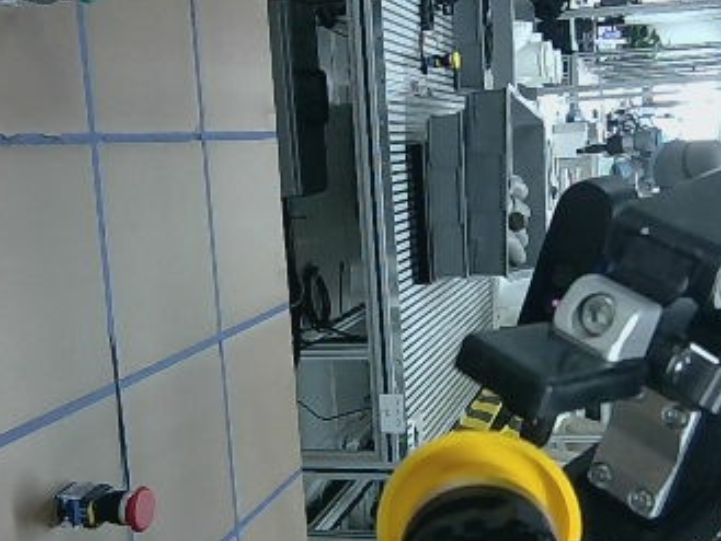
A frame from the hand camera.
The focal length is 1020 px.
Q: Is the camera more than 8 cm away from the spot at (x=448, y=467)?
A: Yes
